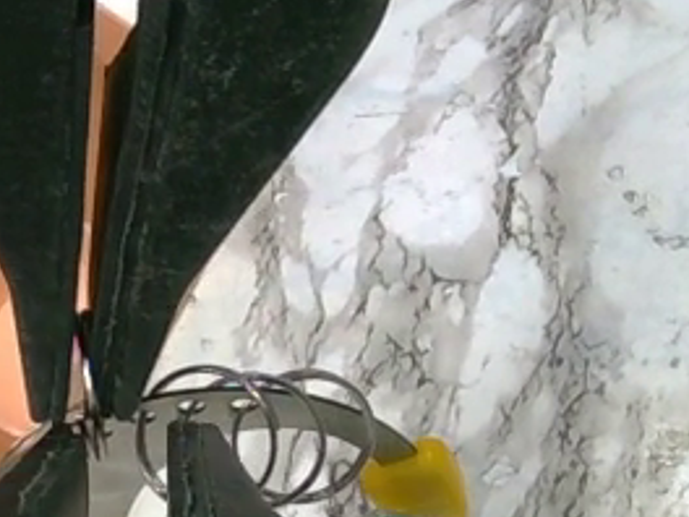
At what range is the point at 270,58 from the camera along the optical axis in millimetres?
111

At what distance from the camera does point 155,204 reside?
12.2 centimetres

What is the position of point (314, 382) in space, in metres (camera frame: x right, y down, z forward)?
(-0.011, 0.044, 0.366)

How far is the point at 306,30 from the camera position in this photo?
0.361 ft

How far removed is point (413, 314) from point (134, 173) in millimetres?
261

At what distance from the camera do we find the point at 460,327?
14.38 inches

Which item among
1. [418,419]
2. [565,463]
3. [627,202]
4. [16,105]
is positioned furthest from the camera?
[627,202]

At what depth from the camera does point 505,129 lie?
41.2 cm

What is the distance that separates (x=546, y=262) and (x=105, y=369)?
0.832 ft

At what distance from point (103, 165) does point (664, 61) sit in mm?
324

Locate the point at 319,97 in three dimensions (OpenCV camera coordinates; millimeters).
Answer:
(-3, -18, 116)

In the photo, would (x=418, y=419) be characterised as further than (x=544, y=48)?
No

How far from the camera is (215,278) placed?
1.346 feet

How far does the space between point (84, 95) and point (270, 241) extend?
0.302 m

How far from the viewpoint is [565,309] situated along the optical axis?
0.359 m

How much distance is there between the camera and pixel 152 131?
11.5cm

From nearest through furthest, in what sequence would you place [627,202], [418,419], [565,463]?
1. [565,463]
2. [418,419]
3. [627,202]

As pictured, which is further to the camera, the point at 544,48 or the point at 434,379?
the point at 544,48

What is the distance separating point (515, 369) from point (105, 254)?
242 mm

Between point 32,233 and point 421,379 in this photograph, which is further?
point 421,379

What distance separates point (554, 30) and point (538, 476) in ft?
0.636

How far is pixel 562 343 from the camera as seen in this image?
1.154 feet

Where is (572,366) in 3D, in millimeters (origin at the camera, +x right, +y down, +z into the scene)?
(72, 35, 345)
